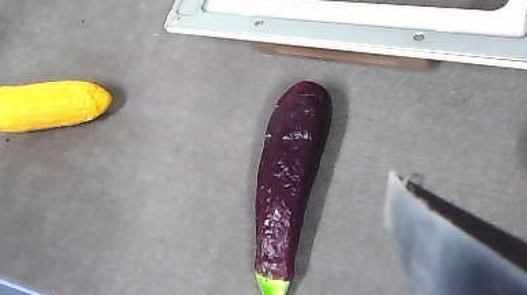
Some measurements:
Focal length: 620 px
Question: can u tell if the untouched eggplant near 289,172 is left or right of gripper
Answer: Right

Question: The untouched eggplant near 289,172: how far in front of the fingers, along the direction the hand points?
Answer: 26.6 cm

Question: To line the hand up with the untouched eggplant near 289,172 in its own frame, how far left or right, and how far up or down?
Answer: Right 7.6 cm, down 15.1 cm

